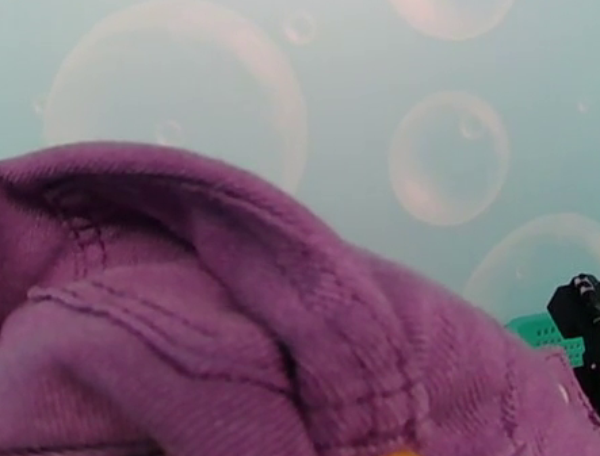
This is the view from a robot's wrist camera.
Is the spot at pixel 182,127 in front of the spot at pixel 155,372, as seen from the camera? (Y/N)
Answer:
N
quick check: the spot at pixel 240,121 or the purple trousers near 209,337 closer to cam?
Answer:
the purple trousers near 209,337
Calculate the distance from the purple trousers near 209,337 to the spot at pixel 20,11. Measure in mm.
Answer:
approx 583 millimeters
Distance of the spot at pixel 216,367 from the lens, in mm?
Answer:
About 74 millimeters.
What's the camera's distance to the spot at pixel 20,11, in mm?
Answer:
Looks like 522 millimeters.
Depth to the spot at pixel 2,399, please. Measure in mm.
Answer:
Depth: 80 millimeters.
